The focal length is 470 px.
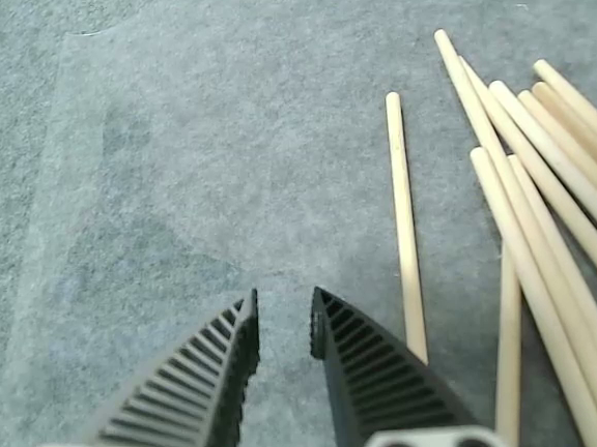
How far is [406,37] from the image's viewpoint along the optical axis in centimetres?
20.4

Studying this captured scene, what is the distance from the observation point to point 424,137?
180 mm

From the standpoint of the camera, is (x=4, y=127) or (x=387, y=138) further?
(x=4, y=127)

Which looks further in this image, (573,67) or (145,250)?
(145,250)

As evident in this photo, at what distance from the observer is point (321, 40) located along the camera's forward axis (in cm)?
22.3

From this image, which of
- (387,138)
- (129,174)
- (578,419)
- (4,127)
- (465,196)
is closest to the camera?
(578,419)

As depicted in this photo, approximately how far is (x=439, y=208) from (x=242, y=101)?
0.111 metres

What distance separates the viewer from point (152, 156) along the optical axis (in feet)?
0.764

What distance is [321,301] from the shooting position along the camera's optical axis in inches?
4.94

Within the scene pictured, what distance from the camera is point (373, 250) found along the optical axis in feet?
0.552

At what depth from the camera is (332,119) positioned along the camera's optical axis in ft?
0.659

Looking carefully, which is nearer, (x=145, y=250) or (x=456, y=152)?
(x=456, y=152)

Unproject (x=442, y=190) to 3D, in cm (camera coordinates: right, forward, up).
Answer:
(5.1, 16.8, 1.2)

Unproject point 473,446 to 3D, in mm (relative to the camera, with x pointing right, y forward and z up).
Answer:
(28, 74, -35)

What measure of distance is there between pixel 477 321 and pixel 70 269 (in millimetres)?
180

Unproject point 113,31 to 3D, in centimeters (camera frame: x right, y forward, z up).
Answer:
(-11.7, 29.7, 12.1)

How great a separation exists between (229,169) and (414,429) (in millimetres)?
153

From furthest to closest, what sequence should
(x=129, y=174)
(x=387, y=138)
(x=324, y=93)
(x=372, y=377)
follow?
1. (x=129, y=174)
2. (x=324, y=93)
3. (x=387, y=138)
4. (x=372, y=377)

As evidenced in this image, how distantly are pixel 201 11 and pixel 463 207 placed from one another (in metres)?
0.194

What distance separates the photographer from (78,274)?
21.8cm

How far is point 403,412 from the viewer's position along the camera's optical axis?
0.083 m

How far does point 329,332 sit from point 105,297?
0.132 m

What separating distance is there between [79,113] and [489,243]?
0.236m
